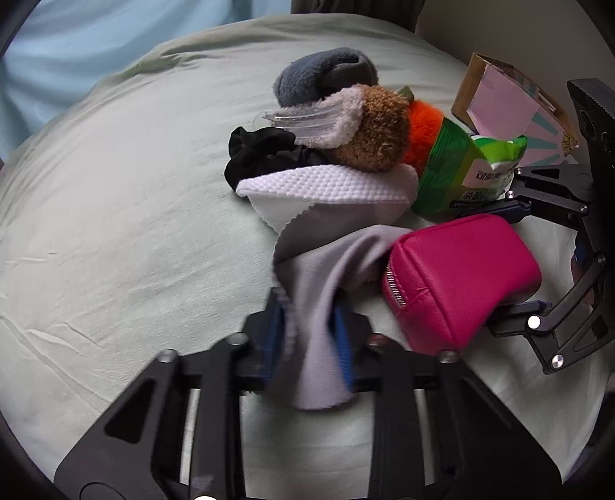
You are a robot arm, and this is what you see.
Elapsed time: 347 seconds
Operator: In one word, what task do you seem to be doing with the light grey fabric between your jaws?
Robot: Grasping
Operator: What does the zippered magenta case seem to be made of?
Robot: Leather or imitation leather
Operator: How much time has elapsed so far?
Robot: 347 seconds
Operator: Measure the straight-line distance from the surface at (318, 315) to the brown plush near (376, 126).
Robot: 11.0 centimetres
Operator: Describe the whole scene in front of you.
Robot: A pile of soft items, including a light grey cloth, a black scrunched fabric item and fuzzy brown and orange objects, lies on a pale sheet beside a green packet and a magenta zippered case. My black gripper jaws are around the grey cloth in the foreground. Another black gripper reaches in from the right, and an open cardboard box sits behind it.
